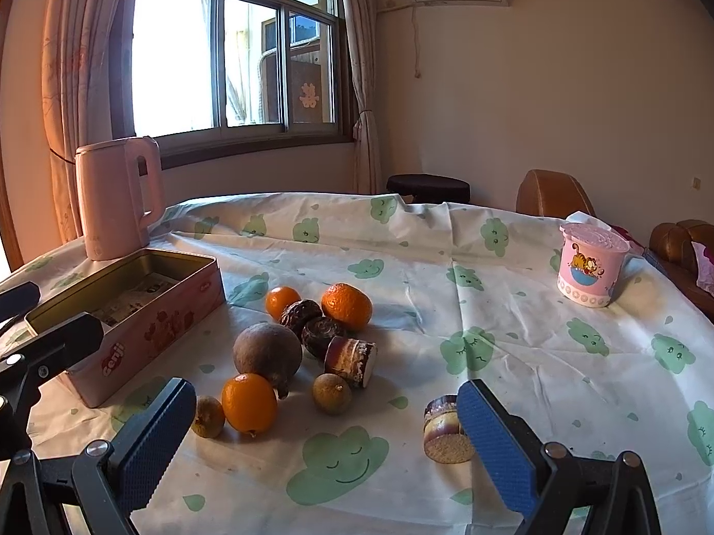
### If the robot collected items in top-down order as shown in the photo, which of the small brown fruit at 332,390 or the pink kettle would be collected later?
the small brown fruit

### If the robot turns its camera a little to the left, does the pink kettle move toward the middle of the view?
yes

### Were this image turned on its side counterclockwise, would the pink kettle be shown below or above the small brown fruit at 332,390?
below

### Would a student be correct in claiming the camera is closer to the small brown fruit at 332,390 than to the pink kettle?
yes

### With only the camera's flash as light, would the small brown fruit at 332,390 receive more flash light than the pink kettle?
yes

